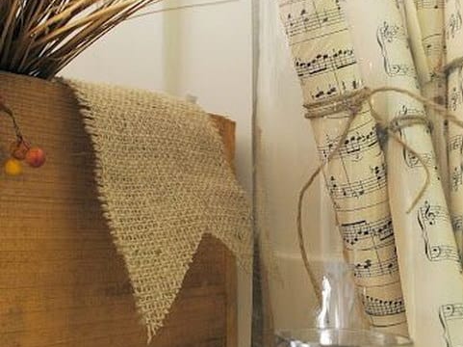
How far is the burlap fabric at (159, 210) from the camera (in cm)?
57.8
